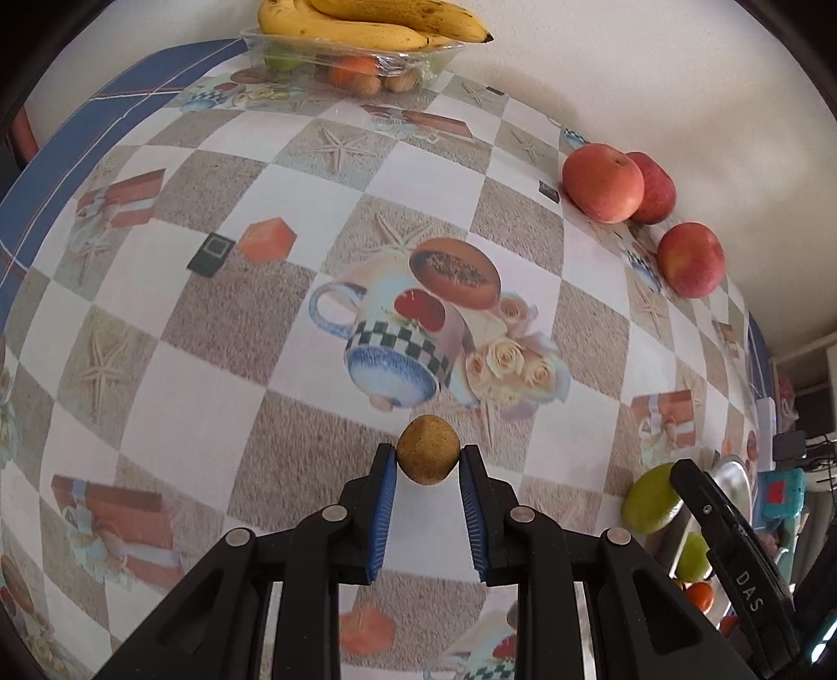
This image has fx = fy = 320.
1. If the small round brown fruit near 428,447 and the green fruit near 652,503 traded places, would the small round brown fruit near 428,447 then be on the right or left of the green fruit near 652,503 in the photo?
Right.
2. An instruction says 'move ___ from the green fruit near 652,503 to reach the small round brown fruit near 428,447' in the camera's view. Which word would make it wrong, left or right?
Right.
